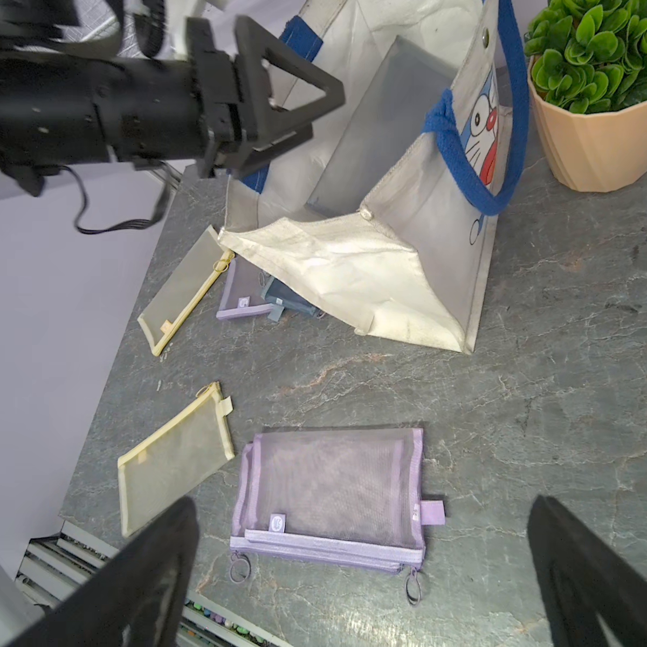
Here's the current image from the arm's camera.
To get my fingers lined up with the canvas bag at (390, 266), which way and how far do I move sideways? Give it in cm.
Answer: Around 2.1cm right.
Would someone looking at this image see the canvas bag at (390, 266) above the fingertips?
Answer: Yep.
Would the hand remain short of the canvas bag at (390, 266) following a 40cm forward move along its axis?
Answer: Nope.
